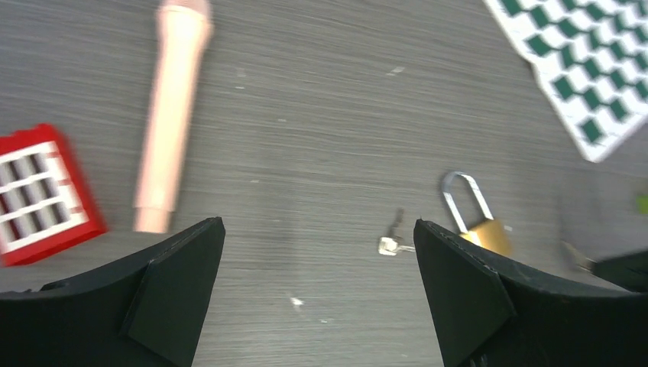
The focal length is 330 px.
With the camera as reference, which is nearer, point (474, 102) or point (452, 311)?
point (452, 311)

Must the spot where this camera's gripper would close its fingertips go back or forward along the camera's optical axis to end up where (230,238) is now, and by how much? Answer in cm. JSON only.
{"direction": "forward", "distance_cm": 17.1}

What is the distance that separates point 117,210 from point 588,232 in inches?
22.39

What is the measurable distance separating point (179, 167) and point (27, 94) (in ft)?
0.495

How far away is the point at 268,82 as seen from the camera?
35.9cm

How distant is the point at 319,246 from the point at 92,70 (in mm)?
279

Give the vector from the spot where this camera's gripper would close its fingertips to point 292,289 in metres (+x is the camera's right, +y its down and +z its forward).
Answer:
(-0.028, 0.086, 0.178)

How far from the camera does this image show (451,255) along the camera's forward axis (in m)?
0.106

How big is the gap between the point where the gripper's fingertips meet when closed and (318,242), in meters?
0.198

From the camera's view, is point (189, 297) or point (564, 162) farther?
point (564, 162)

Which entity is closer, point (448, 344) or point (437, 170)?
point (448, 344)

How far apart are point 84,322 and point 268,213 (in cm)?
27.2

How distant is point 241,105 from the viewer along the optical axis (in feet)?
1.137

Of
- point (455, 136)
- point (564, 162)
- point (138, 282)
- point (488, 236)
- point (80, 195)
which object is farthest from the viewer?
point (564, 162)

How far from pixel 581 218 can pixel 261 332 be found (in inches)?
17.47

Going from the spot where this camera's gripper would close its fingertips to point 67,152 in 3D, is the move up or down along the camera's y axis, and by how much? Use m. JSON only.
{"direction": "up", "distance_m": 0.045}

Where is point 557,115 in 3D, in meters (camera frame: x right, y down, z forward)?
(0.334, -0.098, 0.468)

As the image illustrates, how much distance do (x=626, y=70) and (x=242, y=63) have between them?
23.59 inches

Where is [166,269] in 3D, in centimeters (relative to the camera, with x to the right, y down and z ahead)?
(-4.5, 2.5, 9.5)

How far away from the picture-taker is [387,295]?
0.353 metres

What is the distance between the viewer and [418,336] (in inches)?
13.95

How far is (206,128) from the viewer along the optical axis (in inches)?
13.10

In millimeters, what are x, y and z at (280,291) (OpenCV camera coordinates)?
(-43, 106, 324)

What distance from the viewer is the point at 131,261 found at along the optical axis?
92 millimetres

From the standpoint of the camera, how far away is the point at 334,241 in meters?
0.348

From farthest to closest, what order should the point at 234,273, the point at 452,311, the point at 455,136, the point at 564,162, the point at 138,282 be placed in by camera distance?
the point at 564,162 > the point at 455,136 > the point at 234,273 > the point at 452,311 > the point at 138,282

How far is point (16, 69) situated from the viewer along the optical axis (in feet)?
0.971
